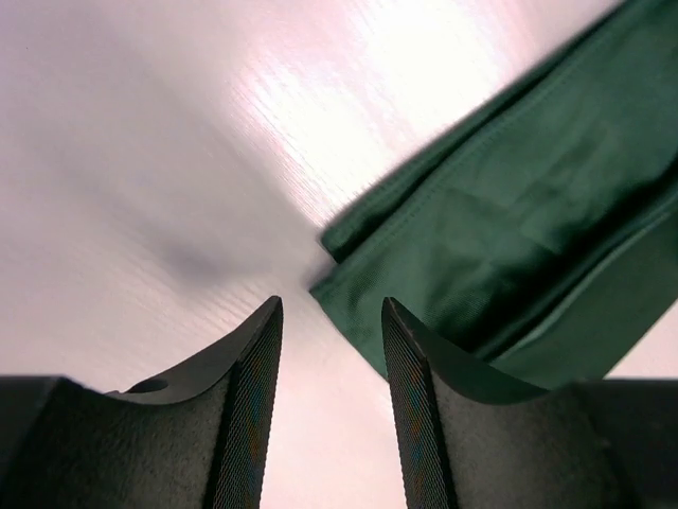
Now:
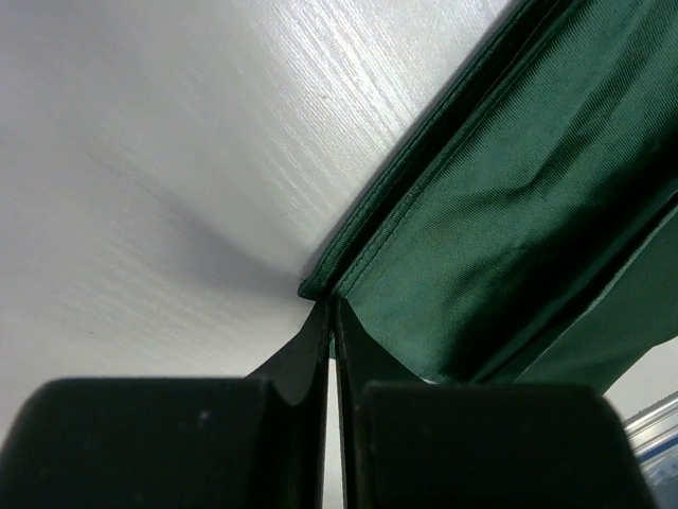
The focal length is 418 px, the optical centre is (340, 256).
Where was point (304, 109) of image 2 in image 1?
[306, 238]
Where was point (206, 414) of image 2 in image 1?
on the gripper
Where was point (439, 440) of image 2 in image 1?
on the gripper
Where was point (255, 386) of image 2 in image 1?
on the gripper
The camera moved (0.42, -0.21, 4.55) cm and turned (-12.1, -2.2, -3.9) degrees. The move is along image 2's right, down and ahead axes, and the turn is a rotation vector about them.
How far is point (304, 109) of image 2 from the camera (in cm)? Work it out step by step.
Match in image 1: (306, 238)
Lens distortion: small
Corrected for the turn = (306, 238) rotated by (12.1, 2.2, 3.9) degrees = (326, 146)
Disparity in y = 146 - 109 = 37 px
Pixels from centre = 146 - 256 = -110 px
Depth = (focal length * move down - pixels from centre * move ahead) / disparity = (418 * (-0.21) - (-110) * 4.55) / 37 = (-87.78 - (-500.5)) / 37 = 412.72 / 37 = 11.2 cm
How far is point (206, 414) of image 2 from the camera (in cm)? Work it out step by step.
Match in image 1: it moves with the camera, so can't triangulate
Estimated depth: about 3.2 cm
